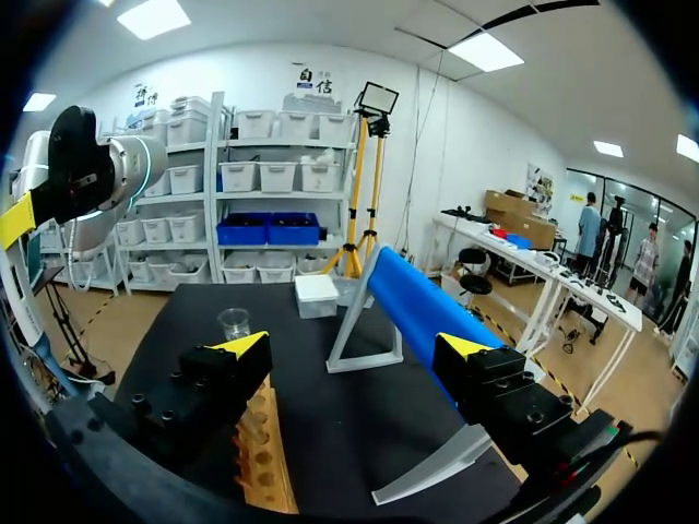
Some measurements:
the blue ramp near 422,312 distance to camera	230 mm
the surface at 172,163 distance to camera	1610 mm
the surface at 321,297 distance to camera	579 mm
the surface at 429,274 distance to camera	2743 mm
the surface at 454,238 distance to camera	2716 mm
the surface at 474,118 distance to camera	2438 mm
